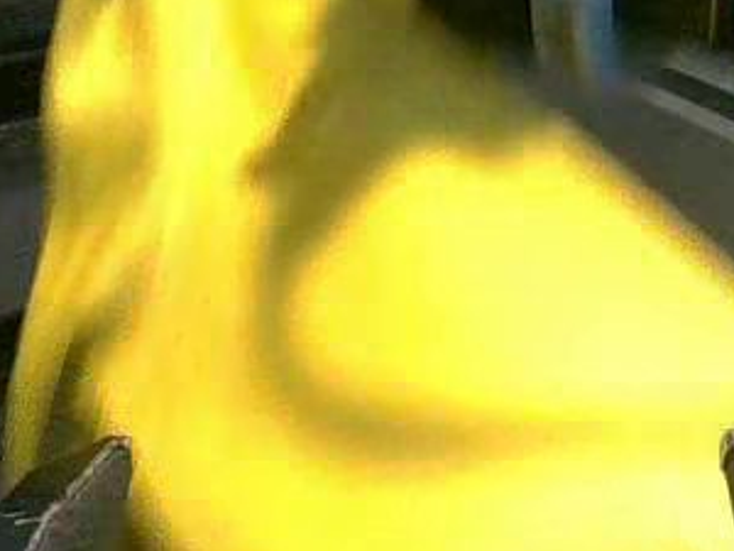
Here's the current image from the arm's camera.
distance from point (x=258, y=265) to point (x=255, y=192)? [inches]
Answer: 0.5 in.
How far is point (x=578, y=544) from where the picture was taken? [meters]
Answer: 0.119 m.
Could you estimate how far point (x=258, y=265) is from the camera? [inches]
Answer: 6.2 in.
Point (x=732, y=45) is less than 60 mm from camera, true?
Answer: Nope.
